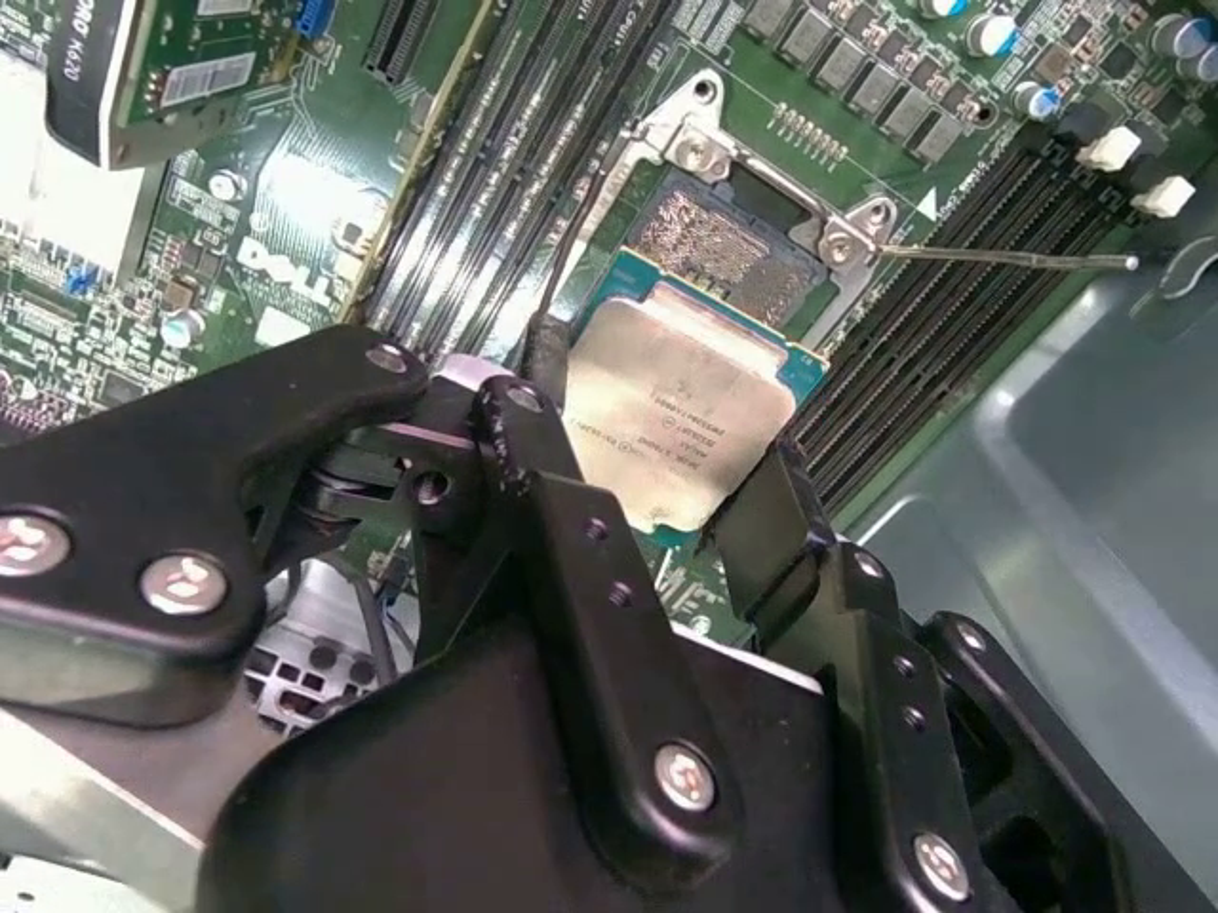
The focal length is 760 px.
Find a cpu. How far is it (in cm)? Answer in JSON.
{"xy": [684, 421], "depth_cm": 14.2}
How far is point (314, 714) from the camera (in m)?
0.295
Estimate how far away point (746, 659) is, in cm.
9.1
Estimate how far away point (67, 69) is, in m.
0.119
